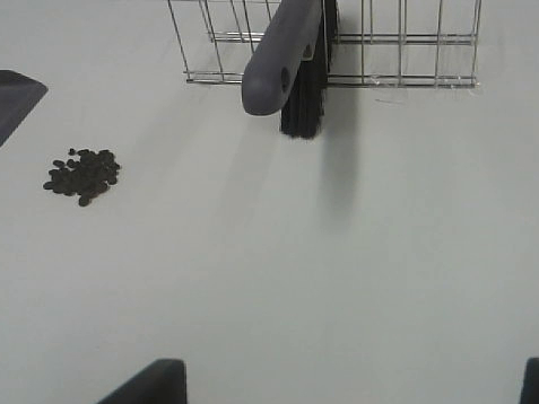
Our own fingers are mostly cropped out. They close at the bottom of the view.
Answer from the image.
the brush handle fingertip range (centimeters) = 25.1
